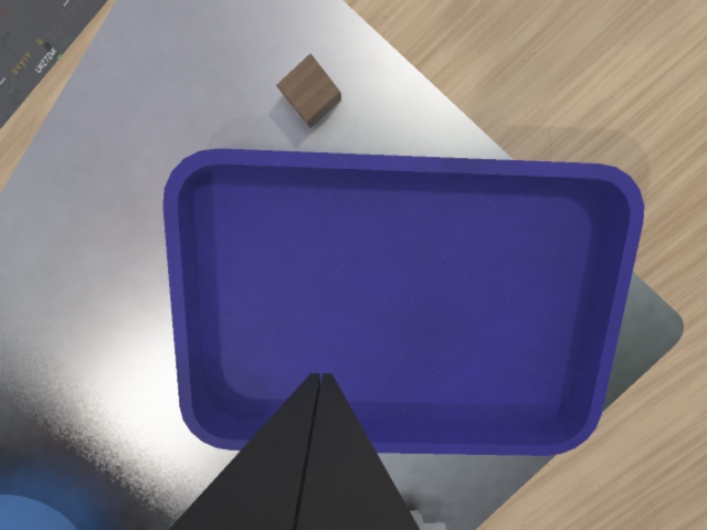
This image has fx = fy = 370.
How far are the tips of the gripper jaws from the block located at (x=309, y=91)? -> 144 mm
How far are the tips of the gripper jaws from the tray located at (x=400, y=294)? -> 120 mm
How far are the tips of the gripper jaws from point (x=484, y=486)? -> 220 mm
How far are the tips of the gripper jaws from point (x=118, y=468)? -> 233 mm
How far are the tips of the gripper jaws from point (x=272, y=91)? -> 166 mm
